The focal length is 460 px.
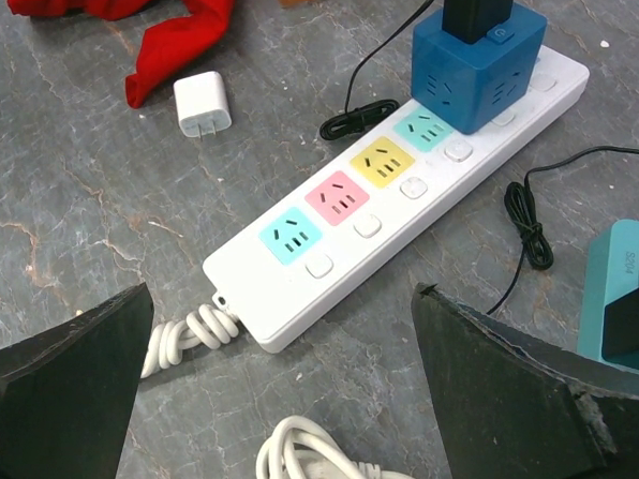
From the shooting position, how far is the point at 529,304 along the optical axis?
1.046 feet

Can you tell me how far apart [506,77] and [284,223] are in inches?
6.66

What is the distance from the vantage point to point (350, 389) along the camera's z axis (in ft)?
0.999

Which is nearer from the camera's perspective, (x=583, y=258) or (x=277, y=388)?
(x=277, y=388)

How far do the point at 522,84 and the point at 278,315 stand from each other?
0.223 m

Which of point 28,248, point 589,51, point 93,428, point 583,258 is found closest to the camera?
point 93,428

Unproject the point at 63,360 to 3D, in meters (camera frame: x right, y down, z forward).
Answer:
(-0.050, 0.024, 0.087)

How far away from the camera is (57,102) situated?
42.3 cm

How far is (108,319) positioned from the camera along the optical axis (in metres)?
0.109

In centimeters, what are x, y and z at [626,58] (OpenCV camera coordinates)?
(24.8, -14.7, 39.2)

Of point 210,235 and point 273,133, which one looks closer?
point 210,235

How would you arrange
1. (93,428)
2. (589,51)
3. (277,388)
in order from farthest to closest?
(589,51)
(277,388)
(93,428)

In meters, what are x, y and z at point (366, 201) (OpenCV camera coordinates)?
(0.031, -0.025, 0.318)

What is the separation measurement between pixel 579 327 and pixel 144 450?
296mm

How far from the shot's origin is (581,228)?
0.338 metres

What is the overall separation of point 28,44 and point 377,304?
17.39 inches

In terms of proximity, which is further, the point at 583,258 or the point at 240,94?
the point at 240,94

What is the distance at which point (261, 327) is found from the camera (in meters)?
0.284

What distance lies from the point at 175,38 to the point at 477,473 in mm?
396

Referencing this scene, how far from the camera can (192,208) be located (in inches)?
14.41

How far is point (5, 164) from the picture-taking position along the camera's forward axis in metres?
0.398

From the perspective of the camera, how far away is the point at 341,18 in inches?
17.12
